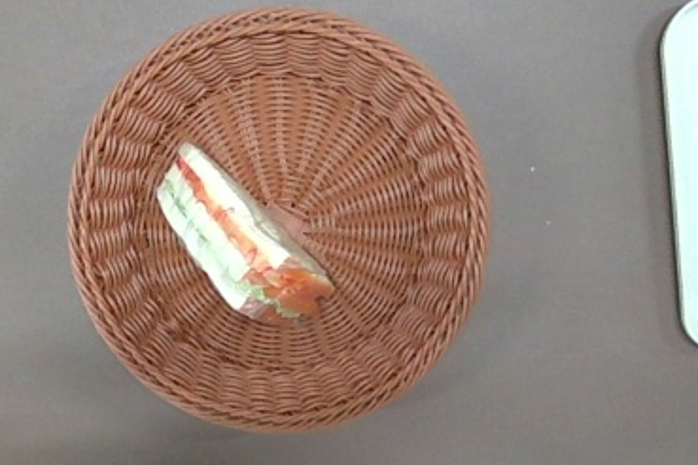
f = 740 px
- the woven basket width estimate: 29.0 centimeters
